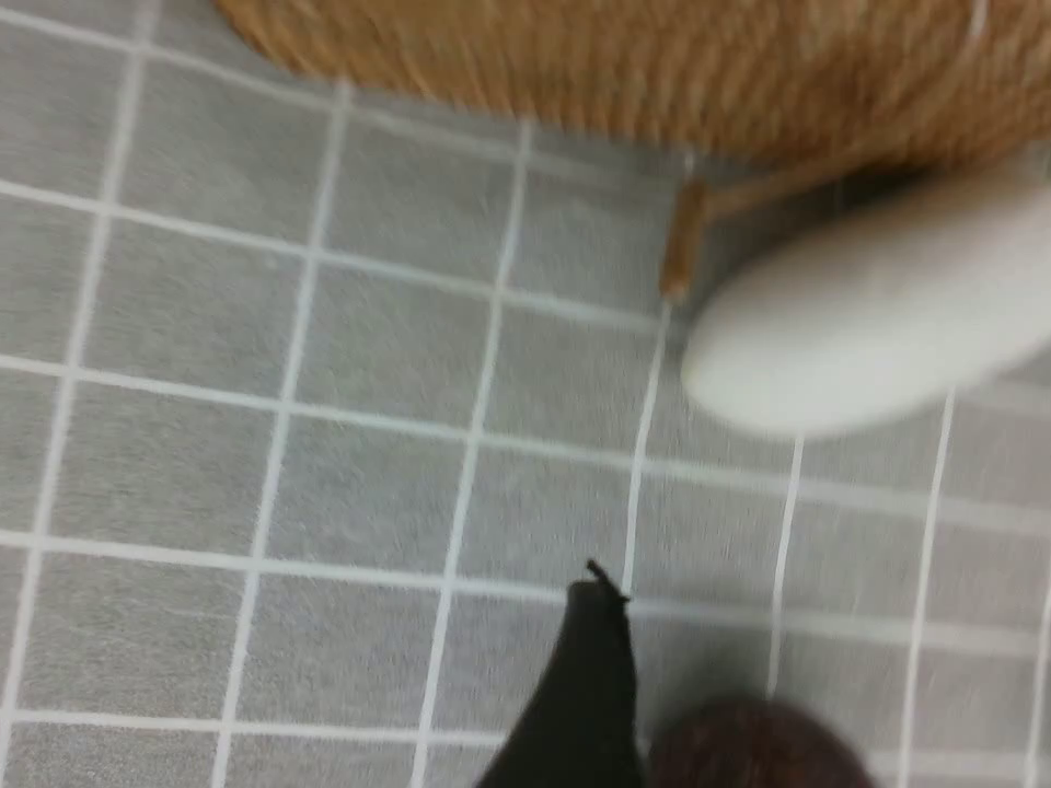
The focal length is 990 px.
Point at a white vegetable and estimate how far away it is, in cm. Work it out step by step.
Position in the image: (935, 288)
Endpoints: (853, 215), (936, 400)
Size in the image = √((936 - 853)² + (400 - 215)²) = 203 px
Physical size ≈ 5.3 cm
Depth = focal length · physical size / size in the image = 990 · 5.3 / 203 = 25.8 cm
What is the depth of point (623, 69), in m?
0.229
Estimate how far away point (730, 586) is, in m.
0.281
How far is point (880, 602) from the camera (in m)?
0.295
